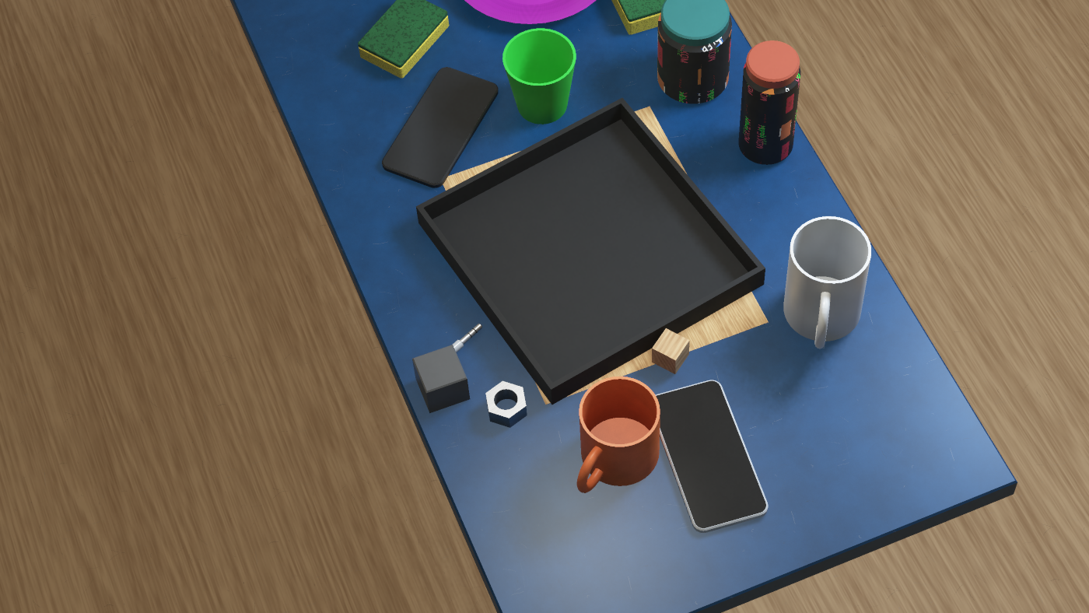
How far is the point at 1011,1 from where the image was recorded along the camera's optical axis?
3.387 meters

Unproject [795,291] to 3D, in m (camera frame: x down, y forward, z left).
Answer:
(-0.015, 2.080, -0.255)

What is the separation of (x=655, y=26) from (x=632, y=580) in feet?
2.286

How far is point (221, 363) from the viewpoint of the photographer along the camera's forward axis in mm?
3070

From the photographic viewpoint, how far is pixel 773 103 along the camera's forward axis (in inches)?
84.73

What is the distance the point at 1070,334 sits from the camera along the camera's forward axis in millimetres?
3040

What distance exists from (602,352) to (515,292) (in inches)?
4.67

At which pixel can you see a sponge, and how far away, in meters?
[403, 35], 2.336 meters

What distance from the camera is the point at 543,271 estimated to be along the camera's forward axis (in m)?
2.184

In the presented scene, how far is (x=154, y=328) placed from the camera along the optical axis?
310.8cm

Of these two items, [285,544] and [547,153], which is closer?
[547,153]

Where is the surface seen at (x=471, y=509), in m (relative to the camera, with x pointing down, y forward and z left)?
(0.202, 2.038, 0.073)

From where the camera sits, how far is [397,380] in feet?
6.991

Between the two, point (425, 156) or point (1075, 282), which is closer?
point (425, 156)

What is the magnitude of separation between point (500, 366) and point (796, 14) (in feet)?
4.771

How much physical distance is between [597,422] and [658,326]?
0.121 m

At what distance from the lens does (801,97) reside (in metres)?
3.297

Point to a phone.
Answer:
(440, 127)

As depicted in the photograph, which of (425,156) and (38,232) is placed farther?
(38,232)
